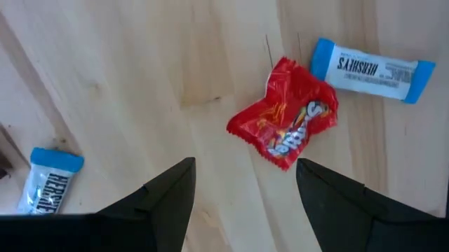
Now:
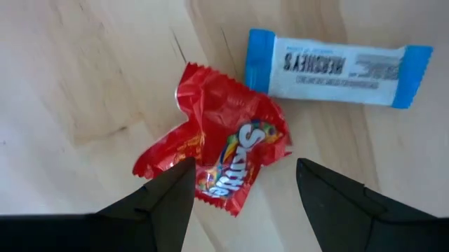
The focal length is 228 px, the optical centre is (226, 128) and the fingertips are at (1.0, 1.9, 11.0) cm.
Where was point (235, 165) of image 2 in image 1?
[301, 128]
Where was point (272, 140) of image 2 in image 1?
[324, 114]
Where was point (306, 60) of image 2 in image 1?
[353, 63]
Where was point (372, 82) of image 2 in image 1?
[393, 82]
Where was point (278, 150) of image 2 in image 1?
[327, 122]
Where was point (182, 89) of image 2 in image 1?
[274, 74]
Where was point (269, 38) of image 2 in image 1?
[330, 46]
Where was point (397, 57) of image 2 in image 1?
[411, 67]
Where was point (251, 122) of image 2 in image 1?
[315, 100]
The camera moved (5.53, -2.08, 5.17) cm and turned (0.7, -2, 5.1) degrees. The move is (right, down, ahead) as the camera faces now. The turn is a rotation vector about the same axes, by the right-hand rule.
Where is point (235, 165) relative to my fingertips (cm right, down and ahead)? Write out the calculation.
Match in image 1: (301, 128)
Lens distortion: small
Corrected for the turn = (301, 128) rotated by (-0.7, 2, -5.1) degrees = (310, 124)
Disparity in x = 310 - 235 = 75 px
Pixels from centre = 310 - 226 = 84 px
Depth = (focal length * move right - pixels from centre * move ahead) / disparity = (228 * 5.53 - 84 * 5.17) / 75 = (1260.84 - 434.28) / 75 = 826.56 / 75 = 11.0 cm
Right of the camera = (x - centre x) * depth / focal length = (235 - 226) * 11.0 / 228 = 0.4 cm
Down from the camera = (y - centre y) * depth / focal length = (165 - 128) * 11.0 / 228 = 1.8 cm
From the fingertips = (right, down, depth) - fingertips = (0.4, 1.8, 11.0) - (1.0, 1.9, 11.0) = (-0.6, -0.1, 0.0) cm
Between the fingers? yes
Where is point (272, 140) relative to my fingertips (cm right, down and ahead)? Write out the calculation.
Match in image 1: (324, 114)
Lens distortion: small
Corrected for the turn = (324, 114) rotated by (-0.7, 2, -5.1) degrees = (332, 107)
Disparity in x = 332 - 272 = 60 px
Pixels from centre = 332 - 226 = 106 px
Depth = (focal length * move right - pixels from centre * move ahead) / disparity = (228 * 5.53 - 106 * 5.17) / 60 = (1260.84 - 548.02) / 60 = 712.82 / 60 = 11.9 cm
Right of the camera = (x - centre x) * depth / focal length = (272 - 226) * 11.9 / 228 = 2.4 cm
Down from the camera = (y - centre y) * depth / focal length = (140 - 128) * 11.9 / 228 = 0.6 cm
From the fingertips = (right, down, depth) - fingertips = (2.4, 0.6, 11.9) - (1.0, 1.9, 11.0) = (1.4, -1.3, 0.9) cm
Between the fingers? maybe
